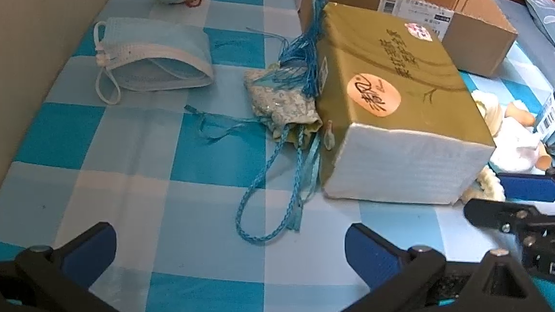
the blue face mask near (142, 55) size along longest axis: 8.3 cm.
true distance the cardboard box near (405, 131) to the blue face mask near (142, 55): 16.7 cm.
